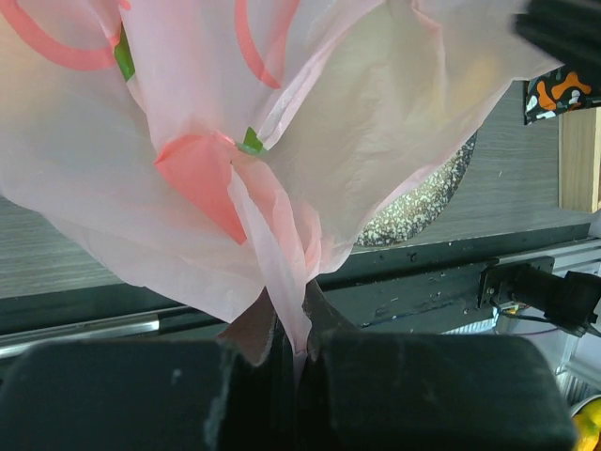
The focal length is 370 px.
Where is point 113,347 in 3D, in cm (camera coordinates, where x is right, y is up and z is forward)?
(-1.7, -1.1, 3.3)

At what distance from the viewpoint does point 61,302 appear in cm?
30.4

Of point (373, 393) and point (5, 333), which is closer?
point (373, 393)

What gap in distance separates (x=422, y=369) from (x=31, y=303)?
35.0 cm

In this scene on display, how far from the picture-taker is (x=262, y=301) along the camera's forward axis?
4.17 inches

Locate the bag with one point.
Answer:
(376,141)

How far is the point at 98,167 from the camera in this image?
0.748ft

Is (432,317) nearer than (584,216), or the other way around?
(432,317)

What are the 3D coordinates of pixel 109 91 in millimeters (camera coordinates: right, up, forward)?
(-116, 82, 220)

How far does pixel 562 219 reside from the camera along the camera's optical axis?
666 mm

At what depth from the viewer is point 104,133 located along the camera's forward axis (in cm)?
22.5

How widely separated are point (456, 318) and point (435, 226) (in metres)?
0.173

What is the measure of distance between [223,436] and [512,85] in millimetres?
598

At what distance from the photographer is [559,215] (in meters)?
0.656

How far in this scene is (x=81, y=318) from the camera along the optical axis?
1.038 ft

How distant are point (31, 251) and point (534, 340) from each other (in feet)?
2.695

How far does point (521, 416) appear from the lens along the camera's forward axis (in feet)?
0.097

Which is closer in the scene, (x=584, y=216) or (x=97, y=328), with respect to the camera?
(x=97, y=328)
